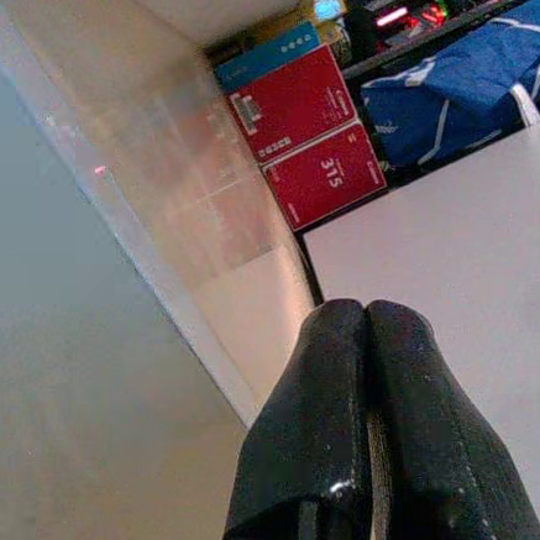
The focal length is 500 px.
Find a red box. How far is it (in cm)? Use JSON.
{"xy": [300, 101], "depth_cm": 67.0}
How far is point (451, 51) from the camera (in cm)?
71.2
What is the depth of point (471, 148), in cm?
71.6
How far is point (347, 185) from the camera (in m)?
0.714
